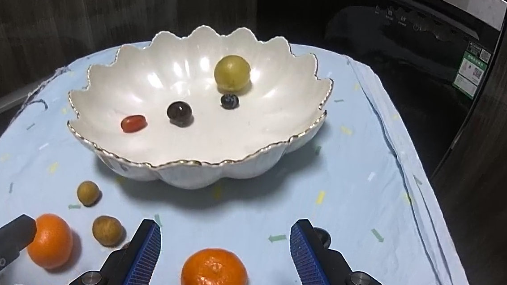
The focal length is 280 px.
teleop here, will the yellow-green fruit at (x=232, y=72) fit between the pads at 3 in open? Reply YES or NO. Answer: YES
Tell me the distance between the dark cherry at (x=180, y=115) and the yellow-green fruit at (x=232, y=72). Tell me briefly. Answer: That's roughly 3.5 in.
